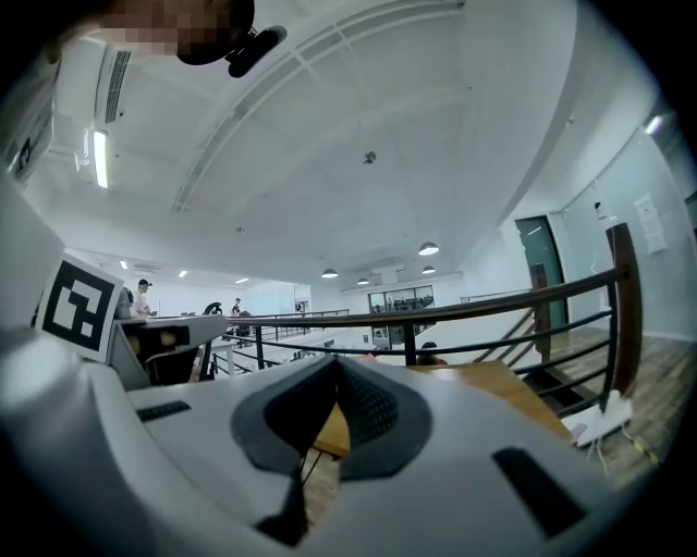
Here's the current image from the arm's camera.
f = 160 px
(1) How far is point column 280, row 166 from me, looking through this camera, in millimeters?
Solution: Looks like 2349 mm.
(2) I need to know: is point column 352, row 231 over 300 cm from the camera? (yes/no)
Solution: Yes
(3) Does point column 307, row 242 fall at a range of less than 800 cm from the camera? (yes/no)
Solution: Yes
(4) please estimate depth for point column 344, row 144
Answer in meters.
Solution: It's about 2.073 m away.
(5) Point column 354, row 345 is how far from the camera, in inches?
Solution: Somewhere near 310.5 in.
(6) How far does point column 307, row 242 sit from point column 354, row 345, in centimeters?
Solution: ~568.6 cm
